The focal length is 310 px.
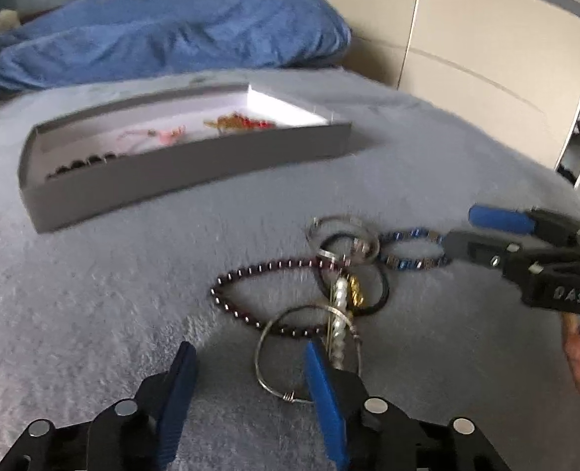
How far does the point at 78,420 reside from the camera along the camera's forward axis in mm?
79

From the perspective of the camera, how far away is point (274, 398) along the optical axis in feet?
0.347

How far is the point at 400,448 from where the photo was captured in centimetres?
5.5

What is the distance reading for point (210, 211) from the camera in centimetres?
19.7

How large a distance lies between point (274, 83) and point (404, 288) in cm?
60.3

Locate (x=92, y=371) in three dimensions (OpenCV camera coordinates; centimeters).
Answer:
(-8.0, 5.5, 9.7)

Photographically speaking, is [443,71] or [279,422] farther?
[443,71]

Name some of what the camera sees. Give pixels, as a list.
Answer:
- silver wire bangle (304, 355)

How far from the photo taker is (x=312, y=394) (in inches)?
3.86

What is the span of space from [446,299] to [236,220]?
0.459ft

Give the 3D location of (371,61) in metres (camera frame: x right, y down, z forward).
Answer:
(0.487, -1.002, 1.514)

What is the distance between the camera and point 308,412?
10.3 cm

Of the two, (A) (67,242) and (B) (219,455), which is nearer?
(B) (219,455)

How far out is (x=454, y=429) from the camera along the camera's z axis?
0.199 ft

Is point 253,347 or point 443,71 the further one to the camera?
point 443,71

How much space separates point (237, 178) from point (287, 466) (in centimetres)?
20.0

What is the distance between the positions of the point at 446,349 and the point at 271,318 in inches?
3.64

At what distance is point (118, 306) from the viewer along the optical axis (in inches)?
4.96
